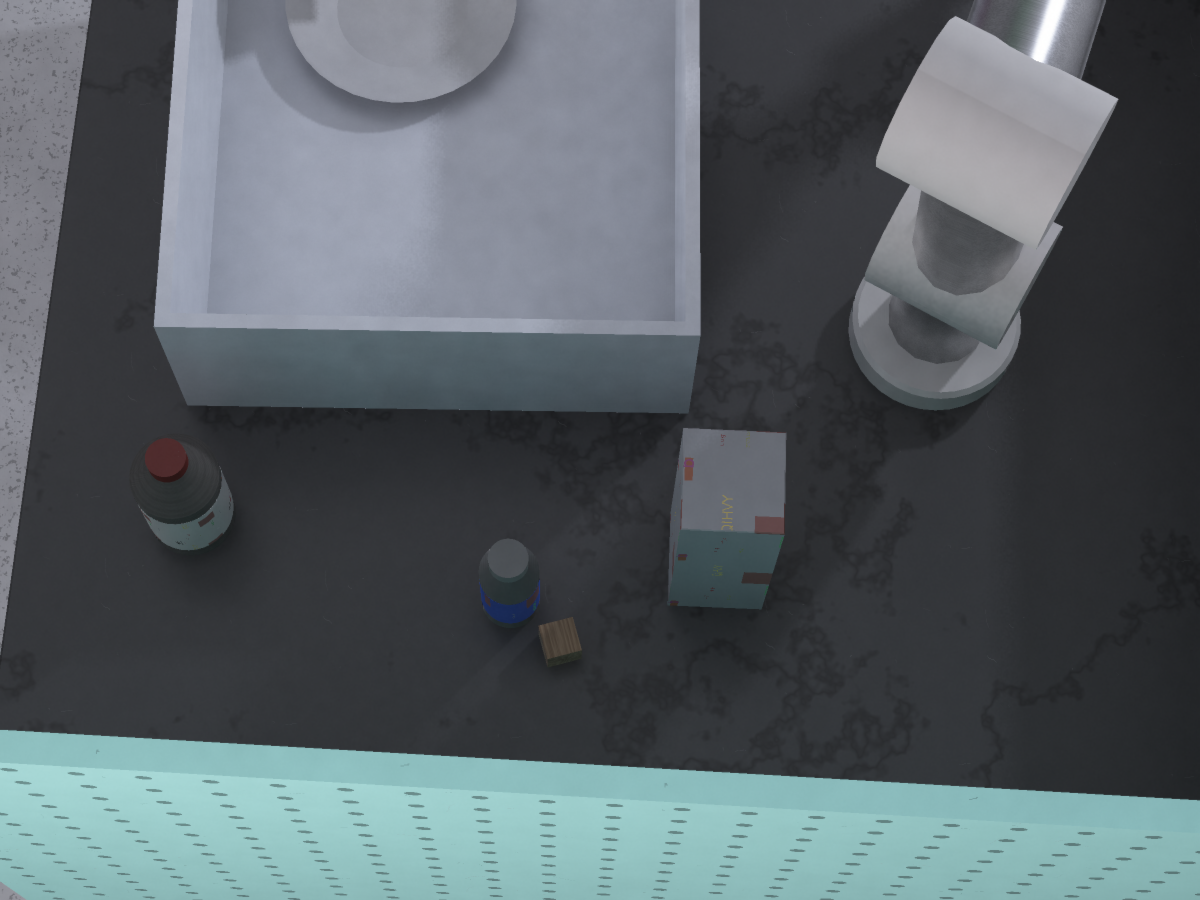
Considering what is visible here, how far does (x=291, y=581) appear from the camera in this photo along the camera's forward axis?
188.0 centimetres

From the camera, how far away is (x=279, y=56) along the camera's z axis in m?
2.023

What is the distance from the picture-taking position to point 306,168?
1991 mm

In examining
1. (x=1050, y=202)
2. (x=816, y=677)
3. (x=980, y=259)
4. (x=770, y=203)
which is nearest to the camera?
(x=1050, y=202)

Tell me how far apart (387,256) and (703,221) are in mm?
261

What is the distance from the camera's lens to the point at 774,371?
1.943 metres

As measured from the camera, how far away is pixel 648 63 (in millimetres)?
2027

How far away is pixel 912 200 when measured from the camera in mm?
1760

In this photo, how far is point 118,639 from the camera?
1.863 metres

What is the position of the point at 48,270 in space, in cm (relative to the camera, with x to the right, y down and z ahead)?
(-64.3, -20.9, 281.5)

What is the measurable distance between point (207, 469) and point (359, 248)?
267 millimetres

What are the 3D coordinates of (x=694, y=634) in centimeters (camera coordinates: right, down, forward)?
(7.3, 14.3, 187.2)

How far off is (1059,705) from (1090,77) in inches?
21.36

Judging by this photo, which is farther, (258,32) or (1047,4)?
(258,32)

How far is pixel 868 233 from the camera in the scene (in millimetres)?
1984

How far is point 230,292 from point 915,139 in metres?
0.707

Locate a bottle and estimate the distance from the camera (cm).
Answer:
[509,584], 178.0 cm
